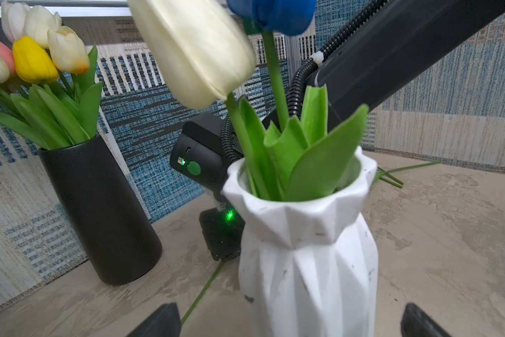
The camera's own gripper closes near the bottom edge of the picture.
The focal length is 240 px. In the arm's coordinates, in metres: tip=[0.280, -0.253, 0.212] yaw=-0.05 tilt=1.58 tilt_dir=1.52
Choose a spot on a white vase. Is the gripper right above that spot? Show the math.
White vase: at (306, 269)
Going straight down, the gripper lands: below the image
Gap right in the image ≈ 0.010 m
Gap up in the image ≈ 0.012 m
Image right, in the arm's axes = (cos(yaw), sin(yaw)) = (cos(-0.05), sin(-0.05)) = (0.999, -0.050)
Image up, in the arm's axes = (-sin(yaw), cos(yaw)) = (0.050, 0.999)
Move = gap right * image right + gap up * image up = 0.010 * (0.999, -0.050) + 0.012 * (0.050, 0.999) = (0.011, 0.011) m
New position = tip + move = (0.280, -0.253) + (0.011, 0.011) = (0.291, -0.242) m
Length of the move = sqrt(0.011^2 + 0.011^2) = 0.016 m
Lined up (within 0.02 m)? 0.016 < 0.02, so yes
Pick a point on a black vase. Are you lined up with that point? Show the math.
Black vase: at (101, 211)
Going straight down, the gripper lands: below the image
Gap right in the image ≈ -0.272 m
Gap up in the image ≈ 0.227 m
Image right, in the arm's axes = (cos(yaw), sin(yaw)) = (cos(-0.05), sin(-0.05)) = (0.999, -0.050)
Image up, in the arm's axes = (-sin(yaw), cos(yaw)) = (0.050, 0.999)
Move = gap right * image right + gap up * image up = -0.272 * (0.999, -0.050) + 0.227 * (0.050, 0.999) = (-0.260, 0.240) m
New position = tip + move = (0.280, -0.253) + (-0.260, 0.240) = (0.020, -0.013) m
Length of the move = sqrt((-0.260)^2 + 0.240^2) = 0.354 m
Lined up (within 0.02 m)? 0.354 >= 0.02, so no
